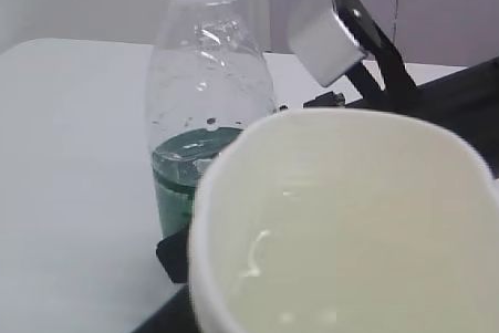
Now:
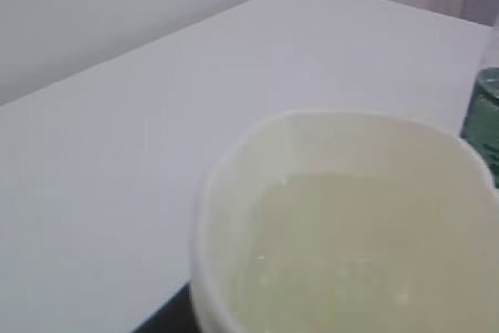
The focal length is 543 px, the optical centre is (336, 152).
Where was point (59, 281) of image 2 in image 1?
out of view
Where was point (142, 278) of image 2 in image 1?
out of view
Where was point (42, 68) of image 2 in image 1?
out of view
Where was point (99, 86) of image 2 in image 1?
out of view
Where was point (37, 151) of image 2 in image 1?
out of view
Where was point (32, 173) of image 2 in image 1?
out of view
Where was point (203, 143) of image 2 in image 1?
out of view
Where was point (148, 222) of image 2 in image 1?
out of view
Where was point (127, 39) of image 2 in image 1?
out of view
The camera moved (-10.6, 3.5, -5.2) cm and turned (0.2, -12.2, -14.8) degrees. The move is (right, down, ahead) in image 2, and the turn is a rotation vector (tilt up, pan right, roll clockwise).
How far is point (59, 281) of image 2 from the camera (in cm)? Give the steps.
Same point in image 1: out of view, so can't triangulate
Estimated depth ≈ 24.9 cm
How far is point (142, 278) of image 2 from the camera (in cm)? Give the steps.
Same point in image 1: out of view, so can't triangulate
Estimated depth ≈ 25.6 cm
